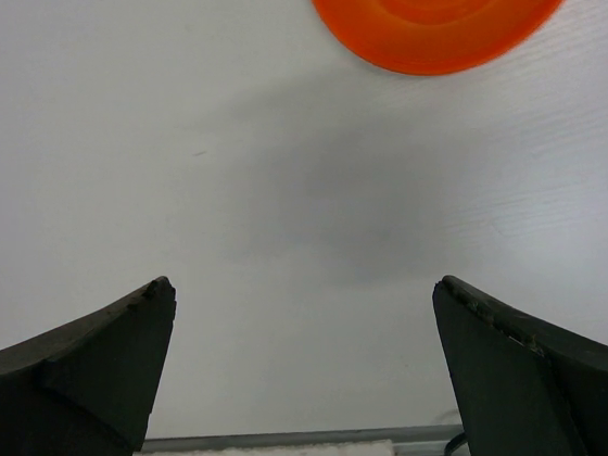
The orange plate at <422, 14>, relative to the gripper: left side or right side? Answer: It's right for the orange plate at <422, 14>.
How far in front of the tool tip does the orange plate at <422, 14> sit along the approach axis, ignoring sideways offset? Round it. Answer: About 16 centimeters.
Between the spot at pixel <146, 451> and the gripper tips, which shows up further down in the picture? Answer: The spot at pixel <146, 451> is further down in the picture.
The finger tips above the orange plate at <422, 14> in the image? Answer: No.
